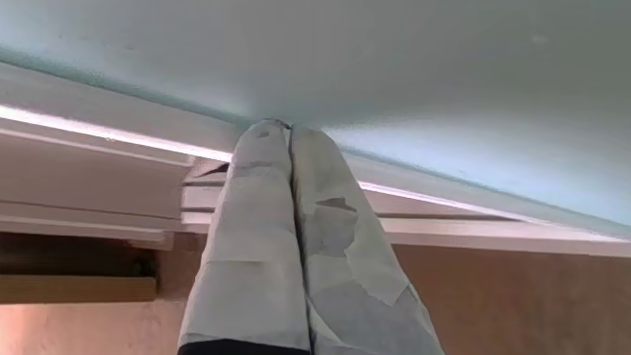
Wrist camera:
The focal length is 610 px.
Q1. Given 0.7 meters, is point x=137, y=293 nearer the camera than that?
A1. No

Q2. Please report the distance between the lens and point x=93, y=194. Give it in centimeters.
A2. Around 84.1 centimeters

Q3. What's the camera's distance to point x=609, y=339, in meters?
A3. Around 0.665 meters

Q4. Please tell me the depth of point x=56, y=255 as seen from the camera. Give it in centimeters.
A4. Around 96.4 centimeters

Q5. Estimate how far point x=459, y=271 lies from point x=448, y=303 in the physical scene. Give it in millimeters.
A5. Around 42 millimeters

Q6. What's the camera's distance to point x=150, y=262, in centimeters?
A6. Around 108.7 centimeters

